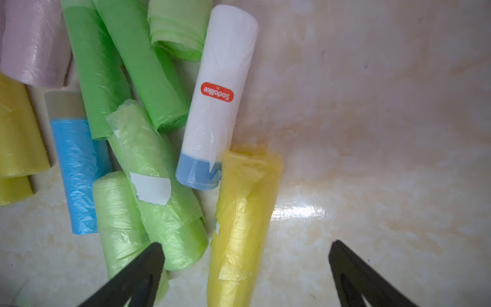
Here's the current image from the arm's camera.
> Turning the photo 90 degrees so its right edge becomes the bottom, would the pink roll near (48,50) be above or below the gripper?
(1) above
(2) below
(1)
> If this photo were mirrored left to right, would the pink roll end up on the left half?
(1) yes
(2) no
(2)
